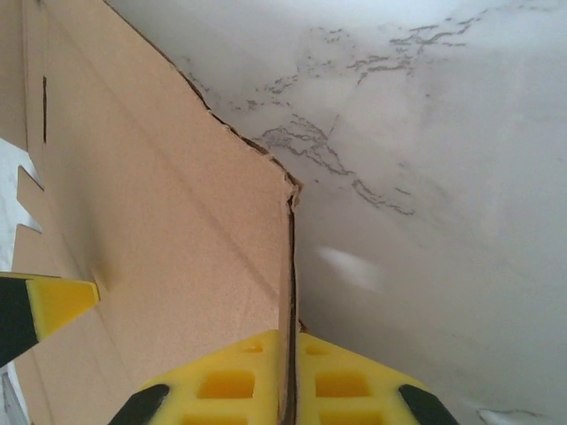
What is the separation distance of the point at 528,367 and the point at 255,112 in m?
0.108

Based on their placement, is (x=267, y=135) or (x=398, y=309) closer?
(x=398, y=309)

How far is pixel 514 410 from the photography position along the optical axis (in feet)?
0.259

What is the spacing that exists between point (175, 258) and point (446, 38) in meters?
0.140

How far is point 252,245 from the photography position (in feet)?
0.428

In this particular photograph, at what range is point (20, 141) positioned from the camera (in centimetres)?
32.7

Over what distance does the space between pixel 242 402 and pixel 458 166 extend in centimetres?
6.9

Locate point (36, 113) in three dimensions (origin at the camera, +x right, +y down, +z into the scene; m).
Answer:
(-0.210, -0.087, 0.295)

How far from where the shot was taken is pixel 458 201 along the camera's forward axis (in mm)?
83

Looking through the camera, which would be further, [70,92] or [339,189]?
[70,92]

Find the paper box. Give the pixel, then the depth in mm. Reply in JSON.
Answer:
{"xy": [159, 221], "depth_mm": 176}

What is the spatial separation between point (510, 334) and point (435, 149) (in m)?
0.046

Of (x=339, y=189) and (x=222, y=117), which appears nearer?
(x=339, y=189)

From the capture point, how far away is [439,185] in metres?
0.085

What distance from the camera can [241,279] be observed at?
13.6 centimetres

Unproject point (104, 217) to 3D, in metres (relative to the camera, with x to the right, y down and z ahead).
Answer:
(-0.115, 0.001, 0.223)

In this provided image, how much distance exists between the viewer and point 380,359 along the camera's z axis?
0.101 m

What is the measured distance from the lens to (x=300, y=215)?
11.6 cm
